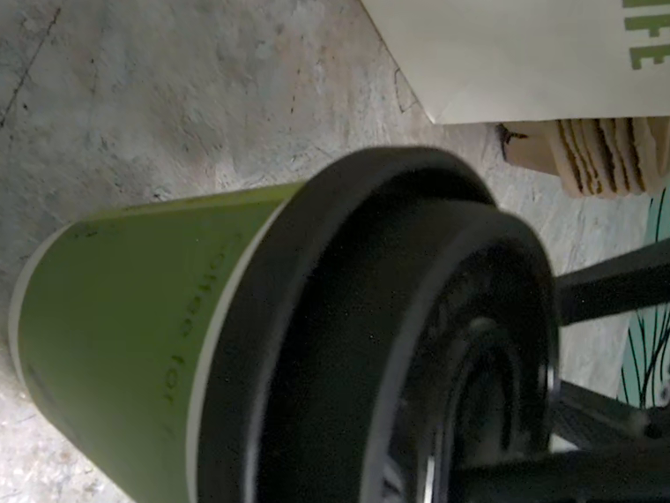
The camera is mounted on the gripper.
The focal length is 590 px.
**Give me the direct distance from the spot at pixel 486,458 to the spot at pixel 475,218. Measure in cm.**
4.0cm

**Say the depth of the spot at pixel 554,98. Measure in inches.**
10.8in

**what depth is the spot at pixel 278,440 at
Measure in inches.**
3.1in

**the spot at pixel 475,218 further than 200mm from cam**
no

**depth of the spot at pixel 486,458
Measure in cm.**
10.5cm

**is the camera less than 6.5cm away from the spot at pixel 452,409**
no

